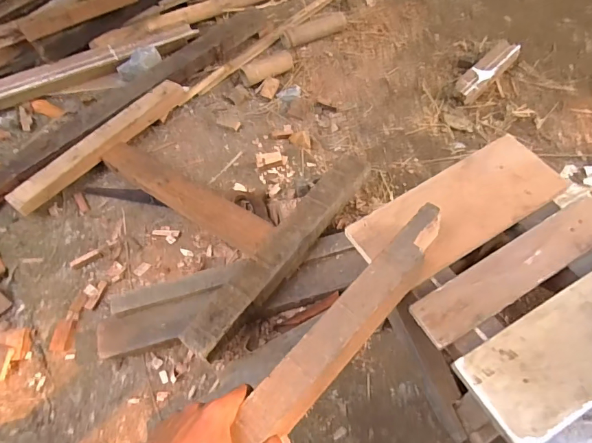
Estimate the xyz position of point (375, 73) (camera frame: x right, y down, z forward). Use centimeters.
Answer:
(20.9, -39.1, 110.5)

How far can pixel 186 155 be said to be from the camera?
3.195ft

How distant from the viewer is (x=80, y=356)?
0.731 meters

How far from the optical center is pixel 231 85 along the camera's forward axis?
1090 millimetres

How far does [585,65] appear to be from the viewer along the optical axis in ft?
3.593

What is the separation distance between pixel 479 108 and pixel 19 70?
3.916 feet

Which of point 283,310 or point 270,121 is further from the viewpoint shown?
point 270,121

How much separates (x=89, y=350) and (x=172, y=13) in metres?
0.954

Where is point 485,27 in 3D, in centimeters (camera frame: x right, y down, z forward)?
(53.1, -54.6, 117.8)

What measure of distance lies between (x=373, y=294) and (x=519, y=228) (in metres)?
0.244

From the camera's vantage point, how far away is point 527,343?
1.464ft

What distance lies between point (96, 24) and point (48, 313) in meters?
0.778

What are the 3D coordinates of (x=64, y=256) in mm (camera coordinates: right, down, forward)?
(-464, 71, 841)

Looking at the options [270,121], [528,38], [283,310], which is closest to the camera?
[283,310]

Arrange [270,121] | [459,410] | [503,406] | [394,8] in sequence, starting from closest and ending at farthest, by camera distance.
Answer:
[503,406], [459,410], [270,121], [394,8]

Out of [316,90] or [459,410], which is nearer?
[459,410]

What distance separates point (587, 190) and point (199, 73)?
0.954 metres

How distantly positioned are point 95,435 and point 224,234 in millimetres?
381

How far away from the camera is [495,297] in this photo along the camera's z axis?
48.0cm

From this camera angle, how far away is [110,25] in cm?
117.6

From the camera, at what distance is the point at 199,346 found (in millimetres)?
612

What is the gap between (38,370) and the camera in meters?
0.742

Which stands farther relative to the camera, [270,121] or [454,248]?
[270,121]
